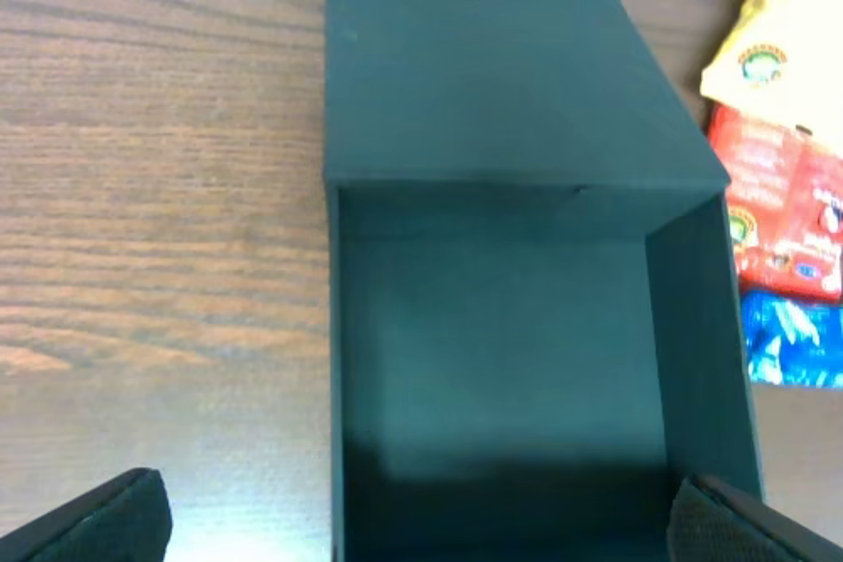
After the wrist spins the camera 180 degrees about its viewing axis, where does the yellow snack packet @ (794,70) appear, right or left?
left
If only the blue packet @ (818,345) can be moved, which way, left or right, should it go in the camera image to line up with the gripper?
left
Taking image rows numbered from the bottom, is the row of the blue packet @ (818,345) minus the row of the yellow snack packet @ (794,70) positive or negative?
negative
